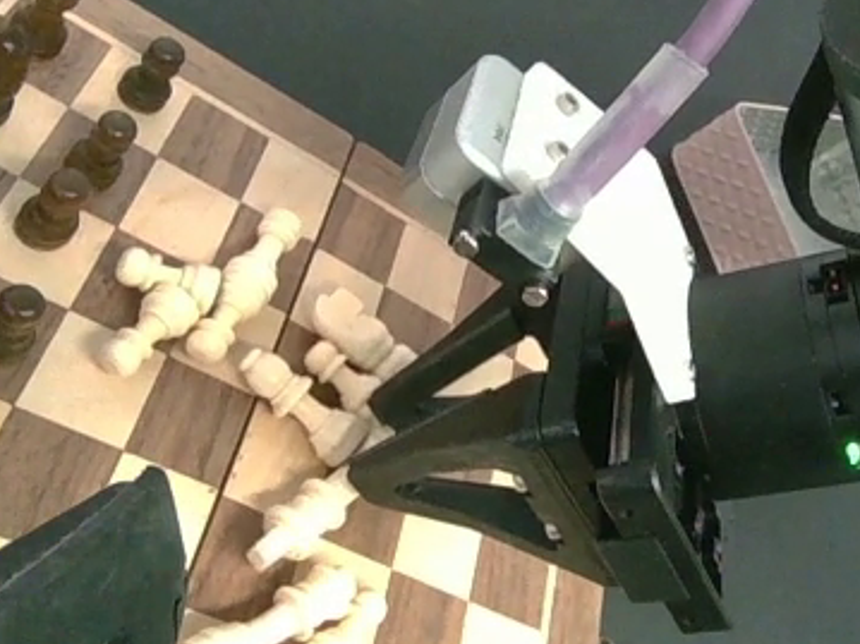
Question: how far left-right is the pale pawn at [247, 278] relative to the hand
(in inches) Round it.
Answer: Left: 4 in.

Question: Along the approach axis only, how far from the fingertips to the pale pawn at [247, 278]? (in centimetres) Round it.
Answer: Around 17 cm.

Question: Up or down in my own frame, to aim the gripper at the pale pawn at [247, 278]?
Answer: Down.

